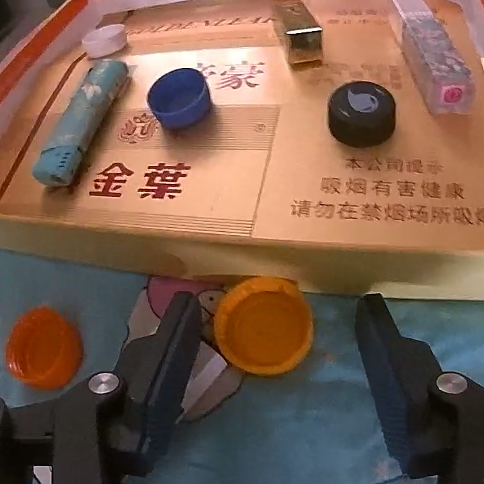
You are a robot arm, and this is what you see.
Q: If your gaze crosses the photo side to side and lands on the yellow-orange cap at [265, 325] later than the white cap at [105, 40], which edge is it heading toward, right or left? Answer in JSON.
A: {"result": "right"}
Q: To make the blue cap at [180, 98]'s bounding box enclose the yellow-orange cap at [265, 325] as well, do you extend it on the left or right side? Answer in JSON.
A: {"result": "right"}
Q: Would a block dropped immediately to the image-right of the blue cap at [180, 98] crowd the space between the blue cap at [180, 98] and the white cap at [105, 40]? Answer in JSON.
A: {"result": "no"}
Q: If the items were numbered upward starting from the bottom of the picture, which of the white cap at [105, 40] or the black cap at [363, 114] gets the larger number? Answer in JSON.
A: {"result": "the white cap"}
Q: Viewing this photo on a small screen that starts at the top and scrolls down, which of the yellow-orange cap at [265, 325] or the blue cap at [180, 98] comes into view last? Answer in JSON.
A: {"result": "the yellow-orange cap"}
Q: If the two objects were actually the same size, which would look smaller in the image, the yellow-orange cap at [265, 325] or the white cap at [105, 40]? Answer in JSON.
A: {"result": "the white cap"}
